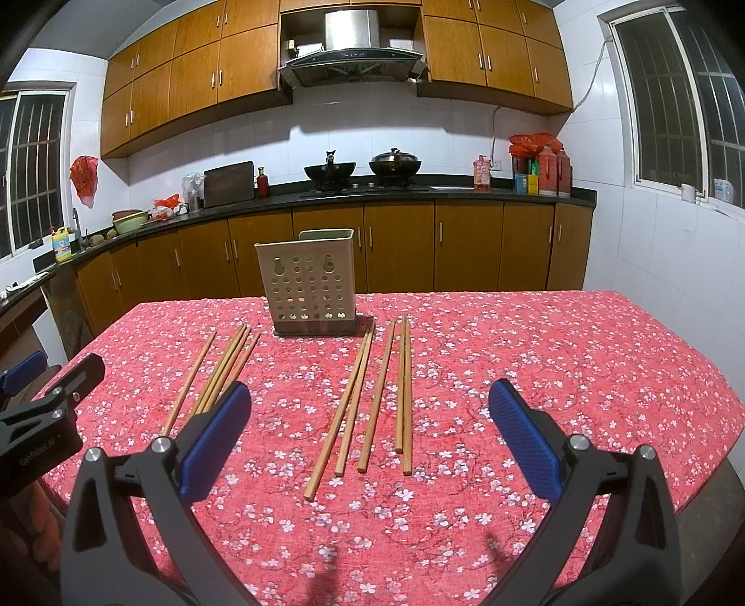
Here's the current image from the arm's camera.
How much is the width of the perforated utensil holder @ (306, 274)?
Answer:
about 12.9 centimetres
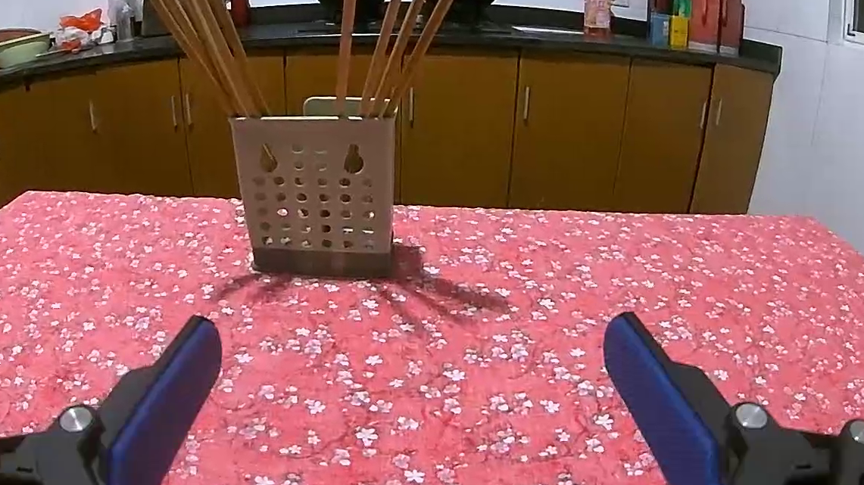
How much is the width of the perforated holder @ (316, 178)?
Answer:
about 12.6 centimetres
